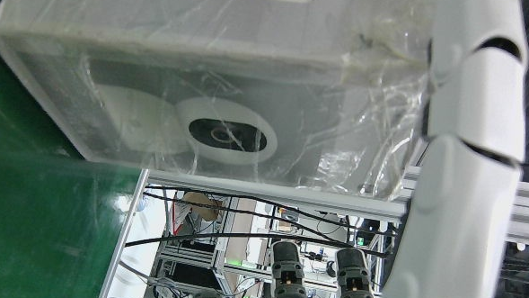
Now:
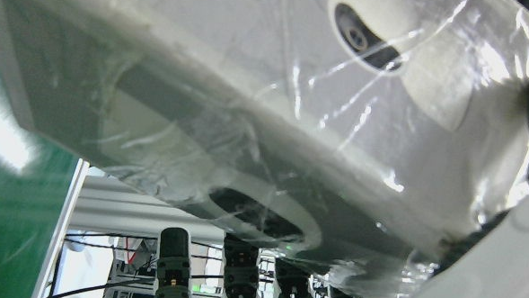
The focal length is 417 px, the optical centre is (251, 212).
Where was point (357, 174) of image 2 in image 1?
moved
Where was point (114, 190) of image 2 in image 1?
hidden
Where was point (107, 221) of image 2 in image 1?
[179, 175]
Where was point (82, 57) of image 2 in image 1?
moved
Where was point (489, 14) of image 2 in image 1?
out of view
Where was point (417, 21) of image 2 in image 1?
out of view
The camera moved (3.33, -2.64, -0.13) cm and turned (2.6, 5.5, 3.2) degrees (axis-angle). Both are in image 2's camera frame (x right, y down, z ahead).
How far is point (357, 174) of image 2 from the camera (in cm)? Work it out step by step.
Same point in image 1: it moved, so can't triangulate
Estimated depth: about 8.9 cm
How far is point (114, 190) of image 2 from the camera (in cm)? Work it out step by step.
Same point in image 1: hidden, so can't triangulate
Estimated depth: about 48.9 cm
